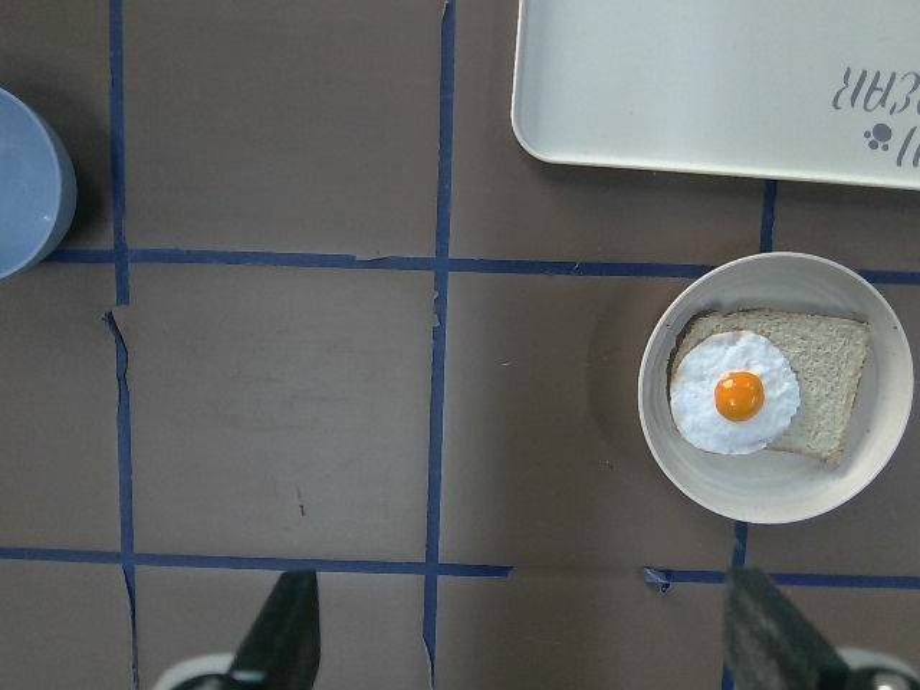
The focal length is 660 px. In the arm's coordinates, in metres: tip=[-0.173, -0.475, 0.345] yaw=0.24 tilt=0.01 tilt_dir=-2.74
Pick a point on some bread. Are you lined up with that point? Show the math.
Bread: pixel (825, 348)
Spot straight below the gripper: (485, 373)
Offset right in the image ≈ 0.248 m
Offset up in the image ≈ 0.019 m
Image right, in the arm's axes = (cos(yaw), sin(yaw)) = (cos(0.24), sin(0.24)) = (0.971, 0.238)
Image up, in the arm's axes = (-sin(yaw), cos(yaw)) = (-0.238, 0.971)
Move = offset right × image right + offset up × image up = 0.248 × (0.971, 0.238) + 0.019 × (-0.238, 0.971) = (0.236, 0.077) m
Goal = tip + move = (-0.173, -0.475) + (0.236, 0.077) = (0.063, -0.398) m
Length of the move = √(0.236² + 0.077²) = 0.248 m
Lined up (within 0.02 m)? 0.248 ≥ 0.02, so no
